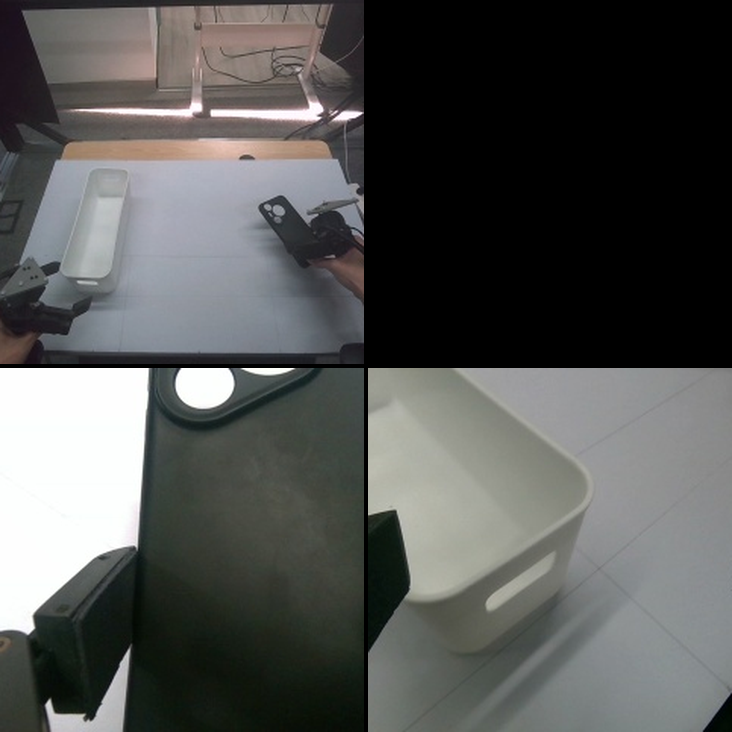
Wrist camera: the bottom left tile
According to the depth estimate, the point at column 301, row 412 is 8.4 cm from the camera.
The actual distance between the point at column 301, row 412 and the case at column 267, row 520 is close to 3.1 cm.
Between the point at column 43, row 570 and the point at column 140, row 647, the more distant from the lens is the point at column 43, row 570.
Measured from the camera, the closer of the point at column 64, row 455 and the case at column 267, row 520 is the case at column 267, row 520.
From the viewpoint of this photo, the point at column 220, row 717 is 7.8 cm away.
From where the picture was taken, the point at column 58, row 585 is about 16.6 cm away.
